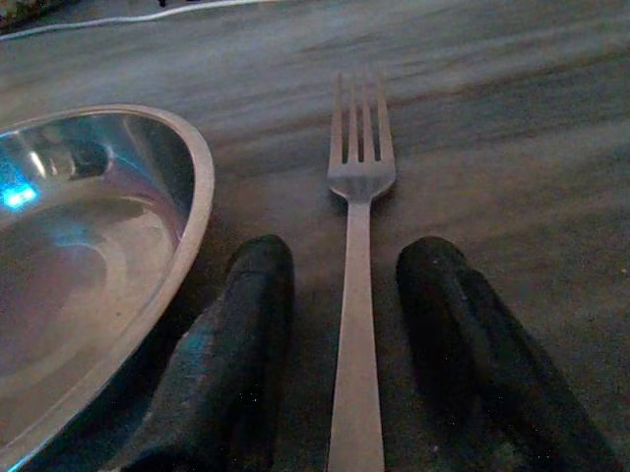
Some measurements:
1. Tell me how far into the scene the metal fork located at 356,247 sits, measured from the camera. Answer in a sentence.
From the viewpoint of this photo, the metal fork located at 356,247 is 10.6 cm away.
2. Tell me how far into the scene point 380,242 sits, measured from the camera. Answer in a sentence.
From the viewpoint of this photo, point 380,242 is 11.2 cm away.
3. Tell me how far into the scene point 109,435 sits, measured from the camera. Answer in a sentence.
From the viewpoint of this photo, point 109,435 is 7.3 cm away.
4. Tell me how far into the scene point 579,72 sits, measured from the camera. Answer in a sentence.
From the viewpoint of this photo, point 579,72 is 15.3 cm away.
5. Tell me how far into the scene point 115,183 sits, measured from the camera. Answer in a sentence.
From the viewpoint of this photo, point 115,183 is 14.7 cm away.
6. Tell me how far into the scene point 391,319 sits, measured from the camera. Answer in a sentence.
From the viewpoint of this photo, point 391,319 is 9.6 cm away.
